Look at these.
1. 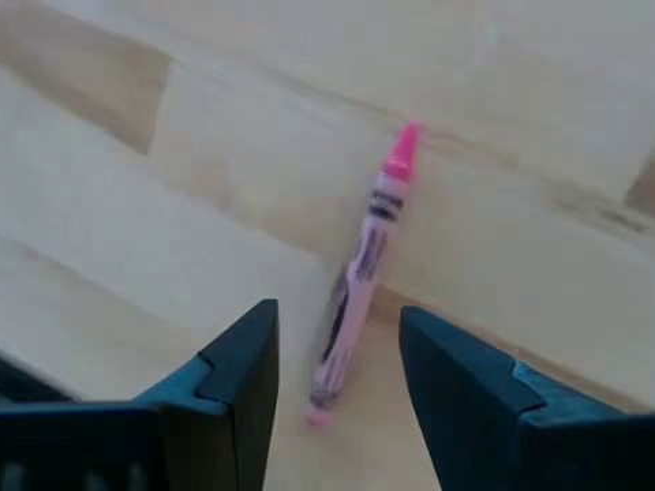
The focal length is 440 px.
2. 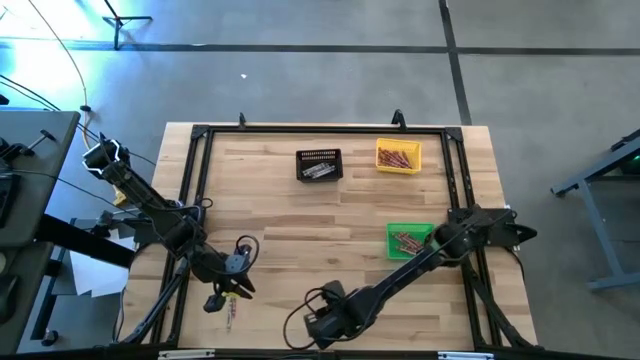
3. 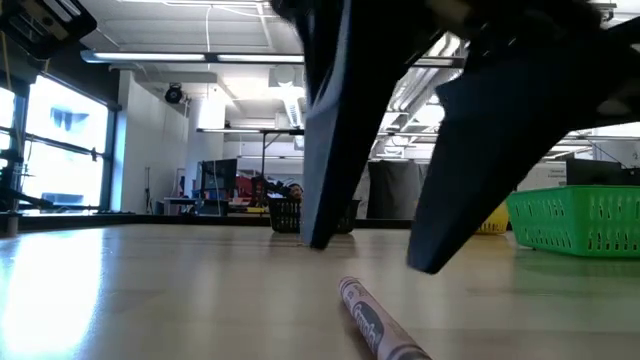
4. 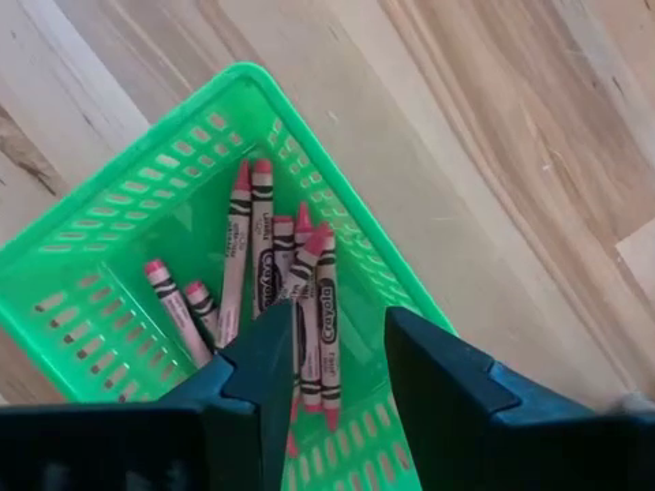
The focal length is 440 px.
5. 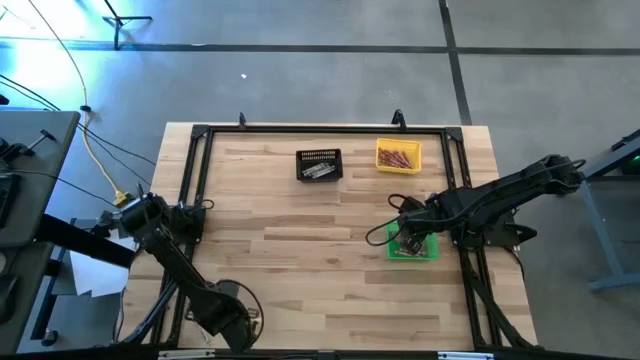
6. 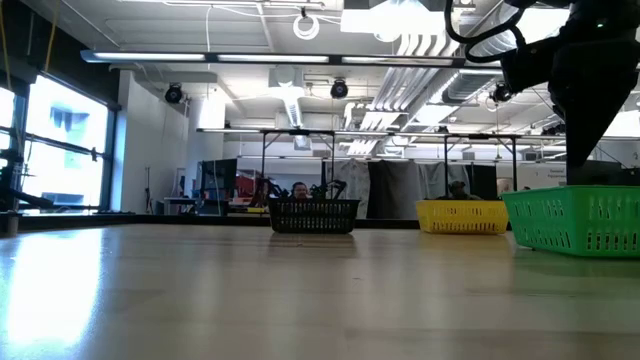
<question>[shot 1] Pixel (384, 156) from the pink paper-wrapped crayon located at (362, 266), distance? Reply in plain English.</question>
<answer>Somewhere around 3.2 cm.</answer>
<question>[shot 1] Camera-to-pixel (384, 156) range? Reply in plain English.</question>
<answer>Pixel (384, 156) sits about 12.0 cm away.</answer>
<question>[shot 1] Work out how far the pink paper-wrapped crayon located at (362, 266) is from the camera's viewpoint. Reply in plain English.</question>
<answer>Maybe 12.8 cm.</answer>
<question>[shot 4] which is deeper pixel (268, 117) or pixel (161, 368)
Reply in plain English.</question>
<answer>Probably pixel (161, 368).</answer>
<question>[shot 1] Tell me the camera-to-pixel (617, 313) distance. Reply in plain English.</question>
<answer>Close to 11.6 cm.</answer>
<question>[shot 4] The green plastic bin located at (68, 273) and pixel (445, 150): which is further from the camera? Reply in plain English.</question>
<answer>Pixel (445, 150) is deeper.</answer>
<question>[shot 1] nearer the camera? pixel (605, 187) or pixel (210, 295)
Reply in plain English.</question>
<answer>It's pixel (605, 187).</answer>
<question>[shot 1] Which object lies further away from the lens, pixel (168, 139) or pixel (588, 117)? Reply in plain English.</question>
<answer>Pixel (168, 139) sits farther back.</answer>
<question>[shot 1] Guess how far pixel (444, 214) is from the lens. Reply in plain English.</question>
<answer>About 12.0 cm.</answer>
